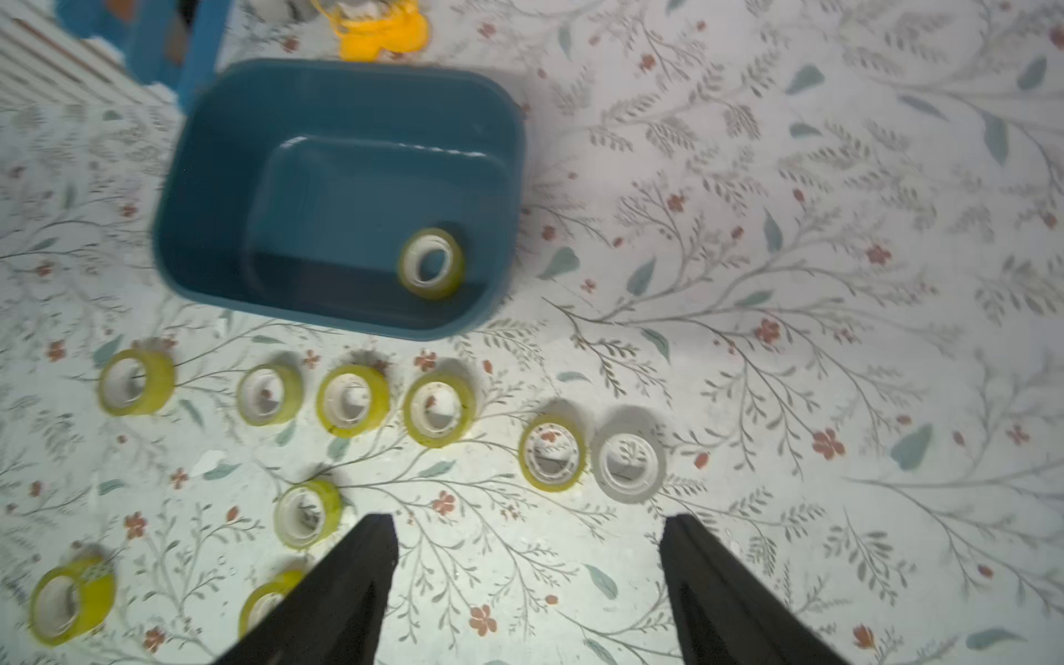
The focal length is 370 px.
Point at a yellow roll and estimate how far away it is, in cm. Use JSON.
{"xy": [134, 386], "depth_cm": 30.6}
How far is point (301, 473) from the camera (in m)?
0.281
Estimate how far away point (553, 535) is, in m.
0.254
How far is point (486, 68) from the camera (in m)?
0.316
